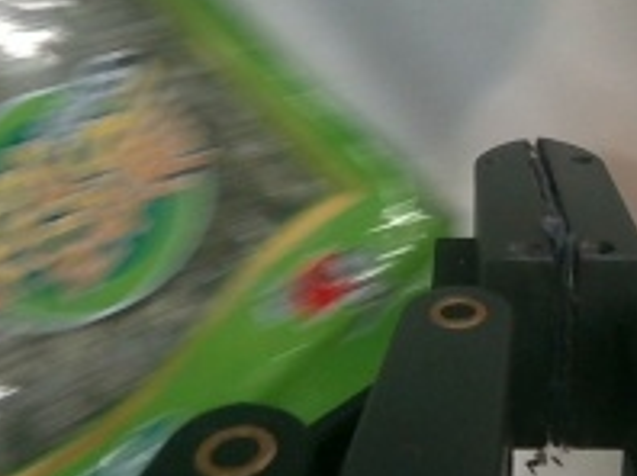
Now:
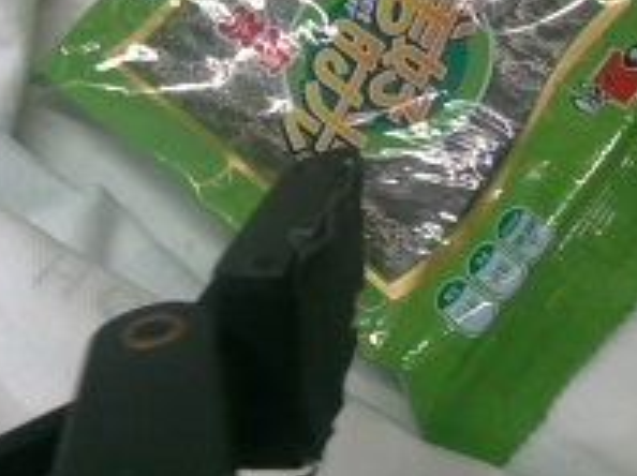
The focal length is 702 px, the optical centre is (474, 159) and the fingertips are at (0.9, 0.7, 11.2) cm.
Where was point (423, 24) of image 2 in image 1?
[131, 167]
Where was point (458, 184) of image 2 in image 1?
[110, 374]
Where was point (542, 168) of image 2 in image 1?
[208, 374]
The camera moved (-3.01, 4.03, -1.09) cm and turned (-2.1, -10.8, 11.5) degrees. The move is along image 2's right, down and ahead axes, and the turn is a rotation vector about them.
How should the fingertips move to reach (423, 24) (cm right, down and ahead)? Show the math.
Match in image 1: (131, 167)
Lens distortion: small
Without the rotation = (131, 167) rotated by (2.1, 10.8, -11.5) degrees = (288, 193)
Parallax in y = 193 - 24 = 169 px
Pixels from centre = 193 - 159 = 34 px
Depth = (focal length * move down - pixels from centre * move ahead) / parallax = (702 * 4.03 - 34 * (-1.09)) / 169 = (2829.06 - (-37.06)) / 169 = 2866.12 / 169 = 17.0 cm
Right of the camera = (x - centre x) * depth / focal length = (423 - 474) * 17.0 / 702 = -1.2 cm
Down from the camera = (y - centre y) * depth / focal length = (24 - 159) * 17.0 / 702 = -3.3 cm
Offset = (right, down, depth) - fingertips = (-1.2, -3.3, 17.0) - (0.9, 0.7, 11.2) = (-2.1, -4.0, 5.8) cm
Would closing now pinch that exact spot? no
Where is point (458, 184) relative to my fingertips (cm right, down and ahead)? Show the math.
Match in image 1: (110, 374)
Lens distortion: small
Without the rotation = (110, 374) rotated by (2.1, 10.8, -11.5) degrees = (309, 383)
Parallax in y = 383 - 184 = 199 px
Pixels from centre = 383 - 159 = 224 px
Depth = (focal length * move down - pixels from centre * move ahead) / parallax = (702 * 4.03 - 224 * (-1.09)) / 199 = (2829.06 - (-244.16)) / 199 = 3073.22 / 199 = 15.4 cm
Right of the camera = (x - centre x) * depth / focal length = (458 - 474) * 15.4 / 702 = -0.4 cm
Down from the camera = (y - centre y) * depth / focal length = (184 - 159) * 15.4 / 702 = 0.5 cm
Offset = (right, down, depth) - fingertips = (-0.4, 0.5, 15.4) - (0.9, 0.7, 11.2) = (-1.3, -0.2, 4.2) cm
Would closing now pinch that exact spot? no
